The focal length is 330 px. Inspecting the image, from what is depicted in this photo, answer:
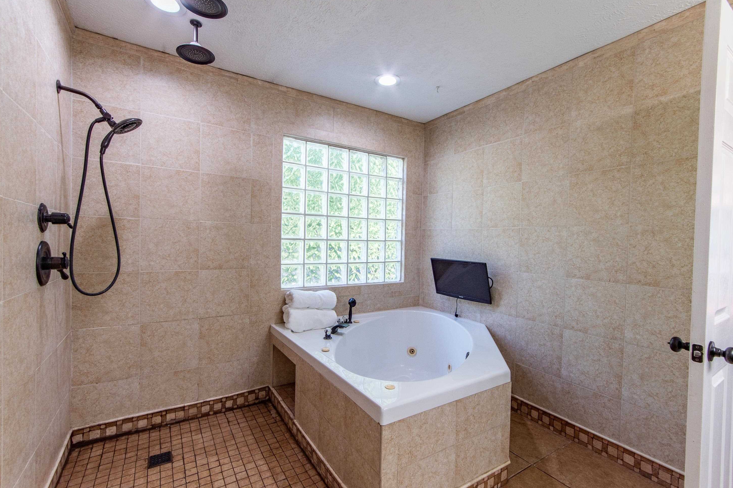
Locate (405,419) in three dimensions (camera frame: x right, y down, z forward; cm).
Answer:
(17, 76, 144)

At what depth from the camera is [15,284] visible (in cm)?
124

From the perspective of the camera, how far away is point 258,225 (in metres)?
2.58

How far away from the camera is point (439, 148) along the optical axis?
325 centimetres

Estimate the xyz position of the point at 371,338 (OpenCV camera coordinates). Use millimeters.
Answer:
(40, 793, 2807)

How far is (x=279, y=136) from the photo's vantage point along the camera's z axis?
2658mm

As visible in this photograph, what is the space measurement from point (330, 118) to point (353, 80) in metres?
0.44

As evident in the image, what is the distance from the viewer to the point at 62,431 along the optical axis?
6.18ft

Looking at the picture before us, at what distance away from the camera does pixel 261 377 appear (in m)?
2.64

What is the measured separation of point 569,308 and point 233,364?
7.86ft

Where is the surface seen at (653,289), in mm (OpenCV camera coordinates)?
(1551, 245, 1788)

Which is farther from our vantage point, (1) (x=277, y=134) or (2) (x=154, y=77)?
(1) (x=277, y=134)

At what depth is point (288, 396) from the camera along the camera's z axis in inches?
98.8

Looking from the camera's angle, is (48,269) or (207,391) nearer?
(48,269)

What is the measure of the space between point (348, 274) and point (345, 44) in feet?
5.99

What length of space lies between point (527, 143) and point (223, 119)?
2.23 meters

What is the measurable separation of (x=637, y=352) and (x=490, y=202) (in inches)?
54.4

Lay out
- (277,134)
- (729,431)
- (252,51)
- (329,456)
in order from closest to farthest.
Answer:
1. (729,431)
2. (329,456)
3. (252,51)
4. (277,134)

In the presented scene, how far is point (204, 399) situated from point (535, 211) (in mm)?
2738

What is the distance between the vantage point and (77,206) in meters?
1.88

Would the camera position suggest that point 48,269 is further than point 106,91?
No

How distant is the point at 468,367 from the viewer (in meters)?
1.84

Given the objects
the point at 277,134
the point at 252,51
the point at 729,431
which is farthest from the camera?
the point at 277,134
